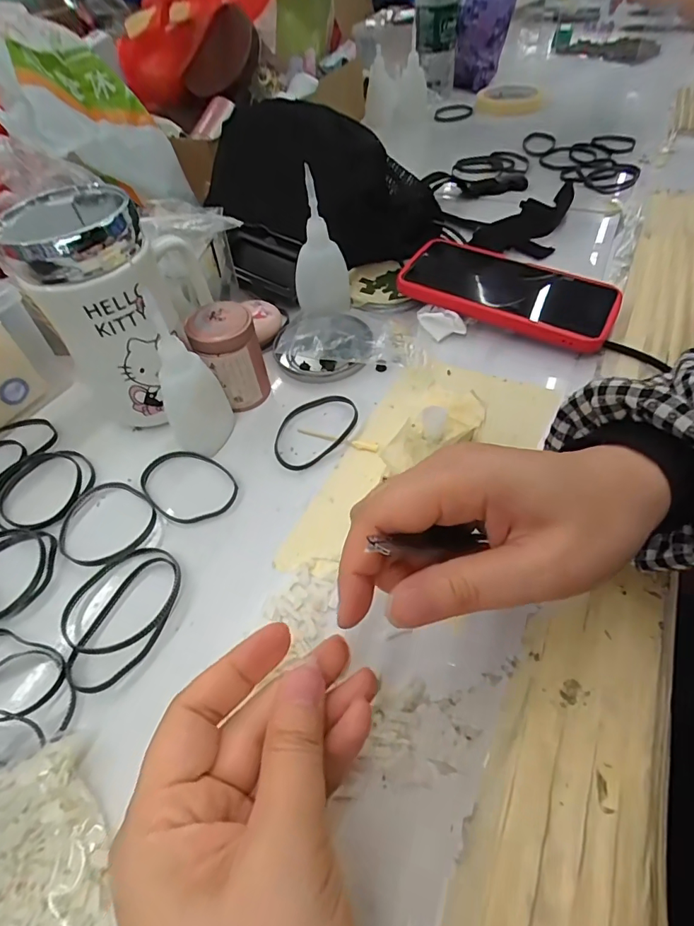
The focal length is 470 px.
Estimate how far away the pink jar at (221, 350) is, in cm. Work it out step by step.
Edge pixels: (212, 303), (252, 409)
True size ≈ 8.1 cm
Size in pixels = √((252 - 212)² + (409 - 303)²) = 113 px
Distance from the camera = focal length · true size / size in pixels = 470 · 8.1 / 113 = 33.7 cm
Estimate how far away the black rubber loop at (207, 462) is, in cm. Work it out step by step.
Edge pixels: (140, 487), (238, 487)
True size ≈ 6.4 cm
Size in pixels = 238 - 140 = 98 px
Distance from the camera = focal length · true size / size in pixels = 470 · 6.4 / 98 = 30.7 cm
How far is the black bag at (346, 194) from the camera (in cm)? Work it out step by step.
Edge pixels: (220, 137), (440, 232)
True size ≈ 23.4 cm
Size in pixels = √((440 - 220)² + (232 - 137)²) = 240 px
Distance from the camera = focal length · true size / size in pixels = 470 · 23.4 / 240 = 45.8 cm
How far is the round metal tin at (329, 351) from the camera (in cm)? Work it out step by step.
Edge pixels: (274, 347), (373, 347)
True size ≈ 7.9 cm
Size in pixels = 373 - 274 = 99 px
Distance from the camera = focal length · true size / size in pixels = 470 · 7.9 / 99 = 37.5 cm
